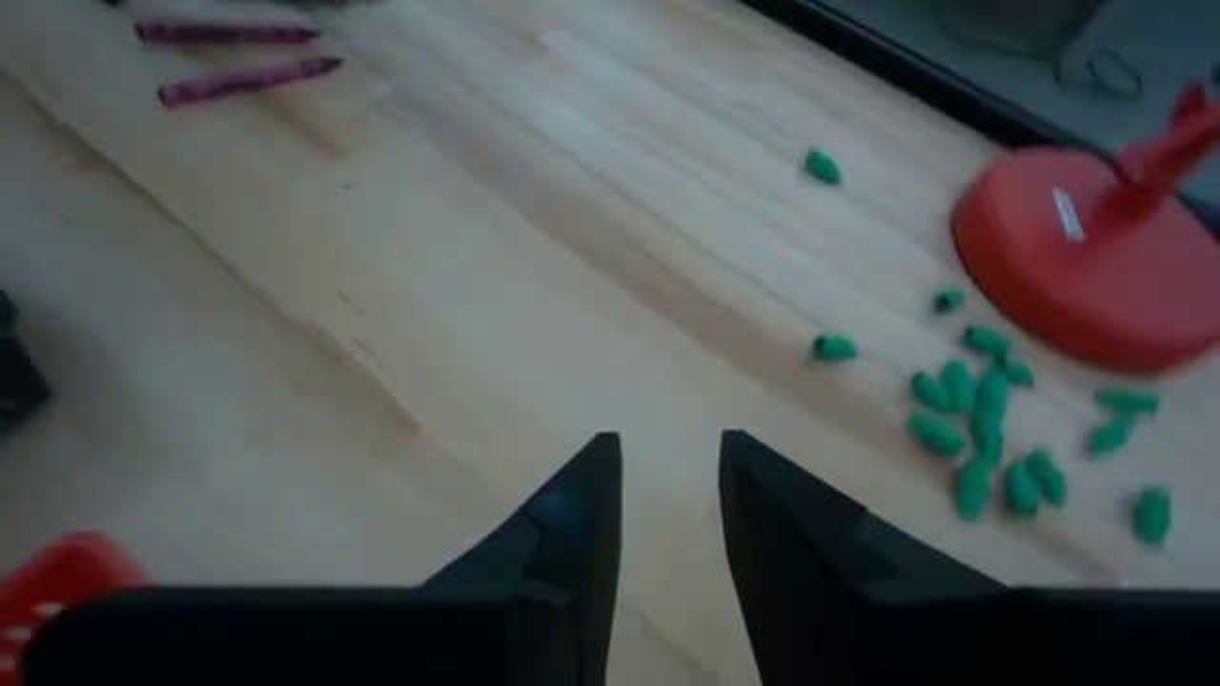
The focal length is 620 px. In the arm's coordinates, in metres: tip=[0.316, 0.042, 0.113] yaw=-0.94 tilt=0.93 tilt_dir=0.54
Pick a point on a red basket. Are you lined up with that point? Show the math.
Red basket: pixel (82, 568)
Spot straight below the gripper: (602, 593)
Gap right in the image ~ -0.136 m
Gap up in the image ~ -0.008 m, ignoring height (the point only appears above the landing spot because of the viewpoint)
Image right, in the arm's axes = (cos(yaw), sin(yaw)) = (cos(-0.94), sin(-0.94)) = (0.590, -0.808)
Image up, in the arm's axes = (-sin(yaw), cos(yaw)) = (0.808, 0.590)
Move = gap right * image right + gap up * image up = -0.136 * (0.590, -0.808) + (-0.008) * (0.808, 0.590) = (-0.087, 0.105) m
New position = tip + move = (0.316, 0.042) + (-0.087, 0.105) = (0.229, 0.147) m
Distance to move = sqrt((-0.087)**2 + 0.105**2) = 0.136 m
Lined up (within 0.02 m)? 0.136 >= 0.02, so no
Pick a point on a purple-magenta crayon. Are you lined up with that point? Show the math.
Purple-magenta crayon: pixel (187, 92)
Spot straight below the gripper: (602, 593)
Gap right in the image ~ -0.221 m
Gap up in the image ~ 0.238 m
Image right, in the arm's axes = (cos(yaw), sin(yaw)) = (cos(-0.94), sin(-0.94)) = (0.590, -0.808)
Image up, in the arm's axes = (-sin(yaw), cos(yaw)) = (0.808, 0.590)
Move = gap right * image right + gap up * image up = -0.221 * (0.590, -0.808) + 0.238 * (0.808, 0.590) = (0.062, 0.319) m
New position = tip + move = (0.316, 0.042) + (0.062, 0.319) = (0.378, 0.361) m
Distance to move = sqrt(0.062**2 + 0.319**2) = 0.325 m
Lined up (within 0.02 m)? 0.325 >= 0.02, so no
